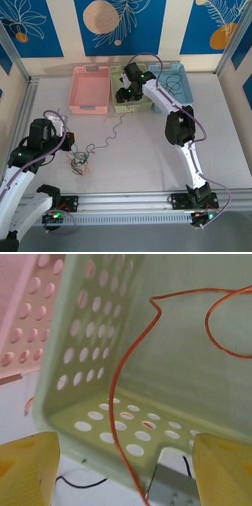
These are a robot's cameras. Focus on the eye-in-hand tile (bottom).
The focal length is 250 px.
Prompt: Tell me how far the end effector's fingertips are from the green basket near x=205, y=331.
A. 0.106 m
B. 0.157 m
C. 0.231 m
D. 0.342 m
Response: A

